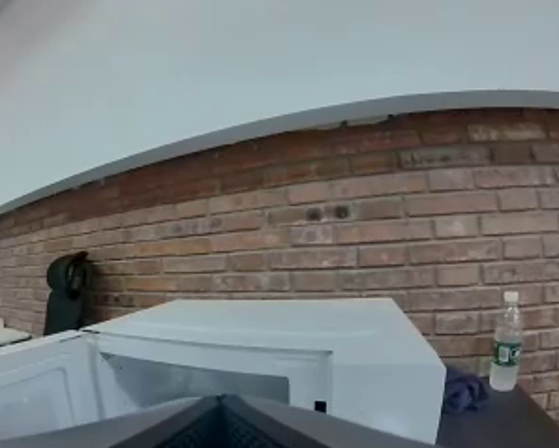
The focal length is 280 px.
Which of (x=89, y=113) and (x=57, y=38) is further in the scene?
(x=57, y=38)

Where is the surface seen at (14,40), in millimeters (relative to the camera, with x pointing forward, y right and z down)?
(1111, -1531, -1201)

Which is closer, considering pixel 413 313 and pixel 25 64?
pixel 413 313

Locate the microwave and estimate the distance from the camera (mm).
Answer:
(263, 355), 278 mm

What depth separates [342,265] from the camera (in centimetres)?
75.1

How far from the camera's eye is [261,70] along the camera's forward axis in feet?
2.287

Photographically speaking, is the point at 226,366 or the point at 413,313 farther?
the point at 413,313

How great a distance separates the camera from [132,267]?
3.009ft

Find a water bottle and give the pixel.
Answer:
[505,343]

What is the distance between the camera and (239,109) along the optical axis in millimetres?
705

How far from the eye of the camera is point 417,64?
60.7 cm

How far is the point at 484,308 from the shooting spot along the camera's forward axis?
64.9cm

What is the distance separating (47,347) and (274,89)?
27.99 inches

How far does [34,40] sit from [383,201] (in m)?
1.812

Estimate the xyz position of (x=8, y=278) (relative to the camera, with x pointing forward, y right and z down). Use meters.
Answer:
(1.150, -1.547, 0.282)

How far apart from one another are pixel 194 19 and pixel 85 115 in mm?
510

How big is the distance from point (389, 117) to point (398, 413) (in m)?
0.724

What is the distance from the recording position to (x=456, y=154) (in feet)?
2.304

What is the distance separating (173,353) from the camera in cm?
30.0
